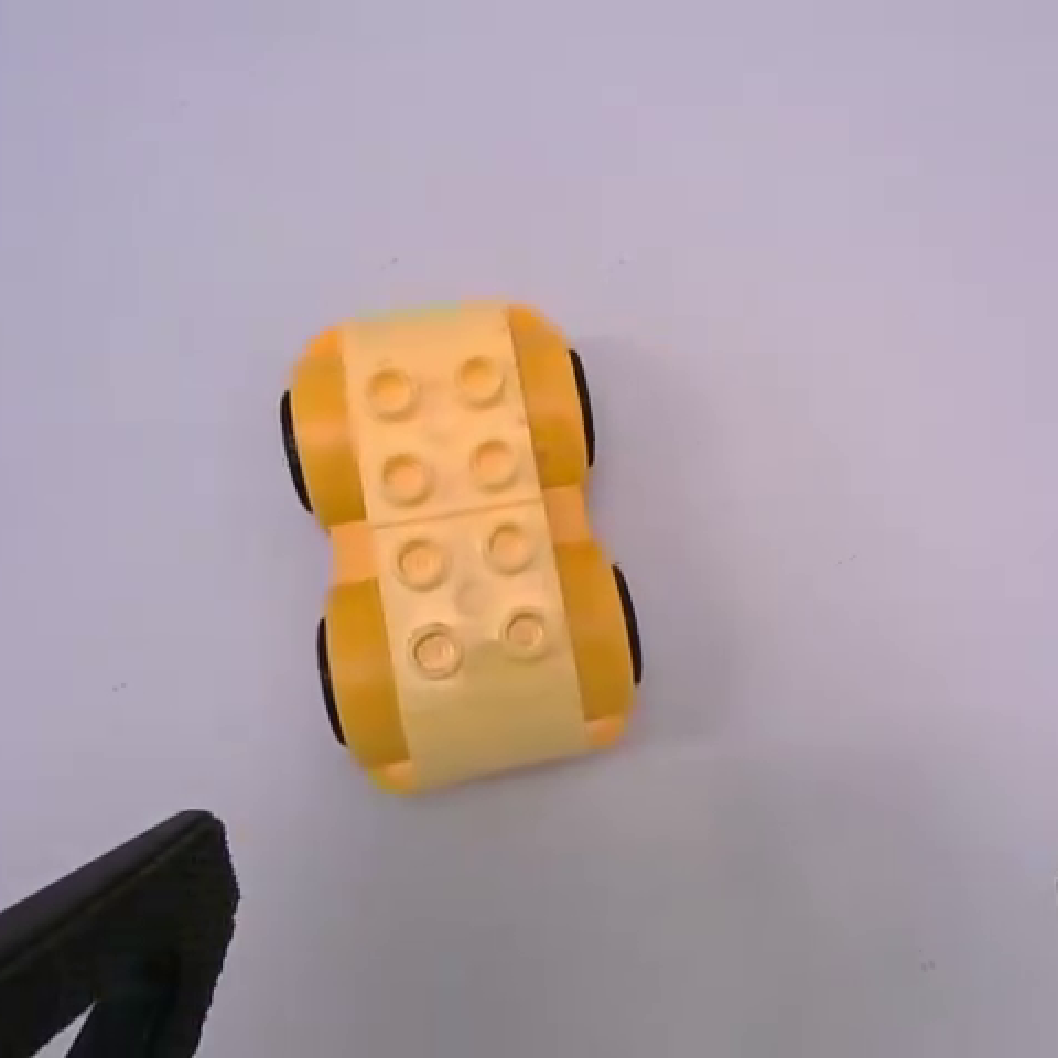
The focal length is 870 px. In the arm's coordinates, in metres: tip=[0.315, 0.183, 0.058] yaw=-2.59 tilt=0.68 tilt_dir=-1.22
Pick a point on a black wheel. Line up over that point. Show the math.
Black wheel: pixel (287, 408)
Where the gripper would land: (575, 792)
Gap right in the image ≈ -0.059 m
Gap up in the image ≈ 0.075 m
Image right, in the arm's axes = (cos(yaw), sin(yaw)) = (cos(-2.59), sin(-2.59)) = (-0.852, -0.524)
Image up, in the arm's axes = (-sin(yaw), cos(yaw)) = (0.524, -0.852)
Move = gap right · image right + gap up · image up = -0.059 · (-0.852, -0.524) + 0.075 · (0.524, -0.852) = (0.090, -0.033) m
Goal = tip + move = (0.315, 0.183) + (0.090, -0.033) = (0.405, 0.150) m
Length of the move = √(0.090² + (-0.033)²) = 0.096 m
Lined up before moving (within 0.02 m)? 0.096 ≥ 0.02, so no
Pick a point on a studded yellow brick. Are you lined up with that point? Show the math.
Studded yellow brick: pixel (477, 629)
Where the gripper would land: (575, 792)
Gap right in the image ≈ -0.021 m
Gap up in the image ≈ 0.031 m
Image right, in the arm's axes = (cos(yaw), sin(yaw)) = (cos(-2.59), sin(-2.59)) = (-0.852, -0.524)
Image up, in the arm's axes = (-sin(yaw), cos(yaw)) = (0.524, -0.852)
Move = gap right · image right + gap up · image up = -0.021 · (-0.852, -0.524) + 0.031 · (0.524, -0.852) = (0.034, -0.015) m
Goal = tip + move = (0.315, 0.183) + (0.034, -0.015) = (0.349, 0.168) m
Length of the move = √(0.034² + (-0.015)²) = 0.037 m
Lined up (within 0.02 m)? 0.037 ≥ 0.02, so no
